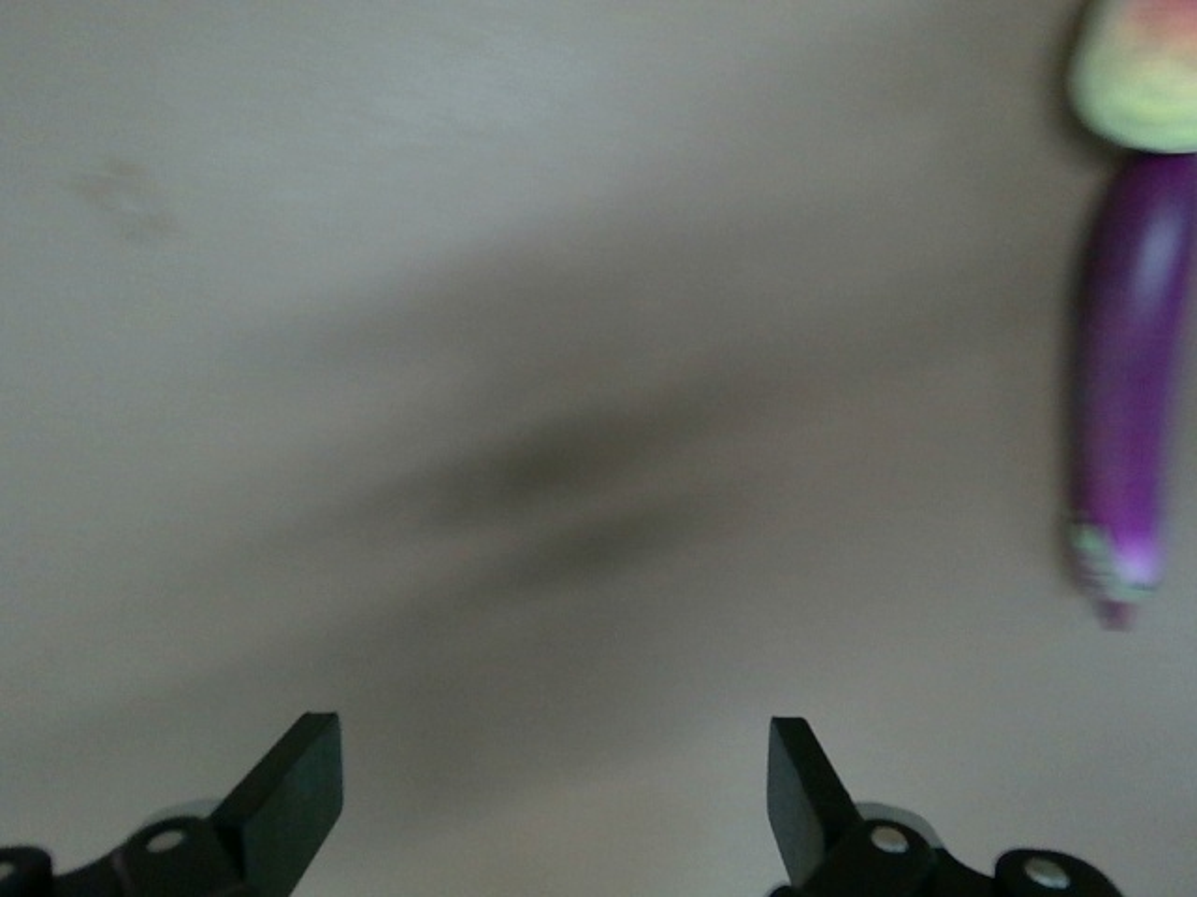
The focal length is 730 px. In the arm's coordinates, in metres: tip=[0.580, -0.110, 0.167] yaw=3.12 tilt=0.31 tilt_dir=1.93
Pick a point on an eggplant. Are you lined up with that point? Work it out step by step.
Eggplant: pixel (1128, 391)
Spot straight below the gripper: (534, 454)
Gap right in the picture ≈ 0.264 m
Gap up in the picture ≈ 0.025 m
Picture right, in the arm's axes = (cos(yaw), sin(yaw)) = (cos(3.12), sin(3.12)) = (-1.000, 0.022)
Picture up, in the arm's axes = (-sin(yaw), cos(yaw)) = (-0.022, -1.000)
Move = gap right × picture right + gap up × picture up = 0.264 × (-1.000, 0.022) + 0.025 × (-0.022, -1.000) = (-0.265, -0.019) m
Goal = tip + move = (0.580, -0.110) + (-0.265, -0.019) = (0.315, -0.129) m
Distance to move = √((-0.265)² + (-0.019)²) = 0.266 m
Lined up (within 0.02 m)? 0.266 ≥ 0.02, so no
